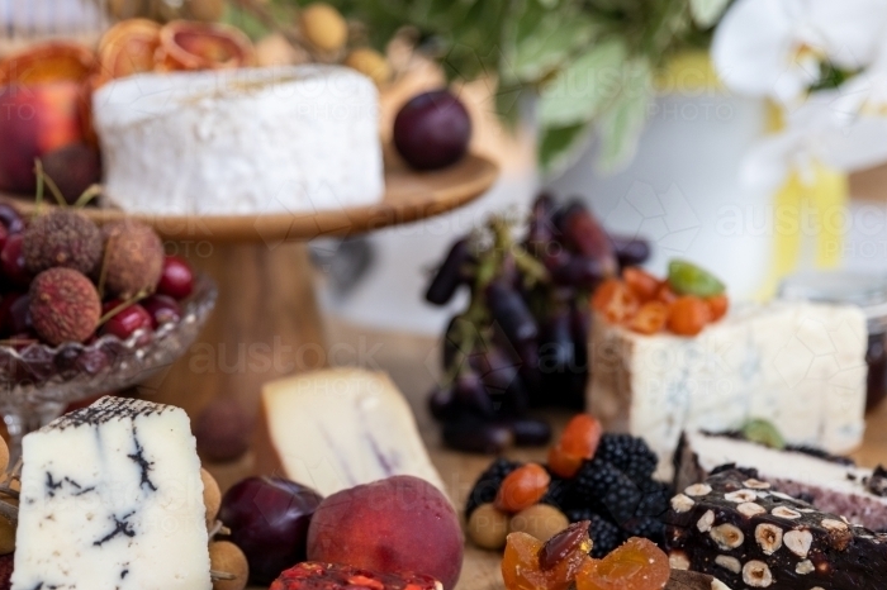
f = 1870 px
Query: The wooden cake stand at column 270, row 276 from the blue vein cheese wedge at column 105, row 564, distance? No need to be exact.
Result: 28 cm
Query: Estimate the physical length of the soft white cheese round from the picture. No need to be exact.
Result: 12 cm
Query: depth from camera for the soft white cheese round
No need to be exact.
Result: 82 cm
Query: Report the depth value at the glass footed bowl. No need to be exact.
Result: 74 cm
